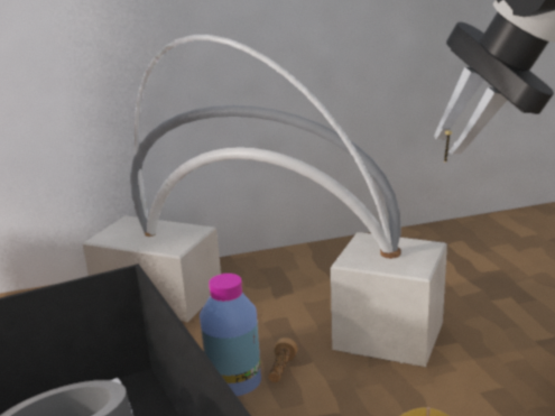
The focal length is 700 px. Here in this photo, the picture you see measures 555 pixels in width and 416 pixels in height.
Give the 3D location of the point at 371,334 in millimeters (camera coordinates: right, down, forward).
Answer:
(95, 128, 702)

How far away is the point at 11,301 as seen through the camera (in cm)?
62.7

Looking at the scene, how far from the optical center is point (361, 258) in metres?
0.704

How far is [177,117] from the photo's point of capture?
765 millimetres

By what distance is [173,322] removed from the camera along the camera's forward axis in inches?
22.85

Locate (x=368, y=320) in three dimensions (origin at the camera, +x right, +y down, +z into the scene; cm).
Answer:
(9.1, 11.3, 69.7)

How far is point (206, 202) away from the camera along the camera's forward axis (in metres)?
0.920

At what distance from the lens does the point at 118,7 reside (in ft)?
2.653

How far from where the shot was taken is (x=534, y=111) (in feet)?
2.370

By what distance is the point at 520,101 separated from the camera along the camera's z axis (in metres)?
0.720

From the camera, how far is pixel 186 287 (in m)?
0.785

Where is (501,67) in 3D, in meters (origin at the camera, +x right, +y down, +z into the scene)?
(0.236, -0.147, 0.734)
